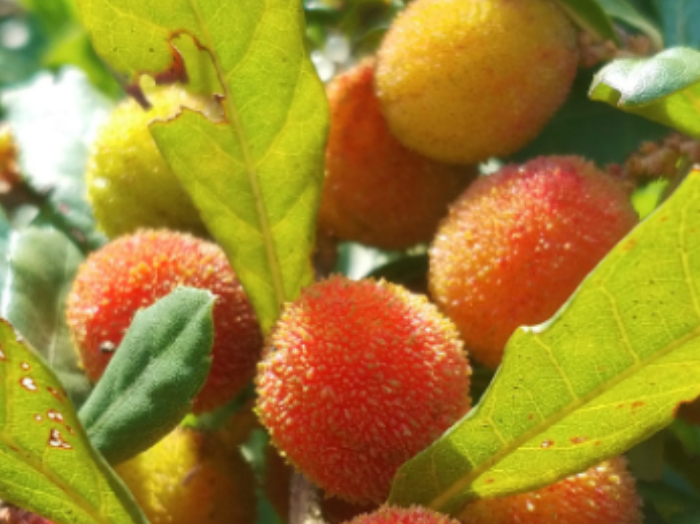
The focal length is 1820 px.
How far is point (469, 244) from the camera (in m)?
0.136
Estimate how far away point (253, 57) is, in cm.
12.5
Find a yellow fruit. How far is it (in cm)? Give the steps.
Pixel: (475, 69)
Endpoints: (386, 115), (571, 23)
Apparent span = √((571 - 386)² + (115 - 23)²) = 207 px
Physical span ≈ 1.7 cm
Depth = focal length · physical span / apparent span = 1820 · 1.7 / 207 = 14.9 cm
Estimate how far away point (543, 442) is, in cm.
11.6
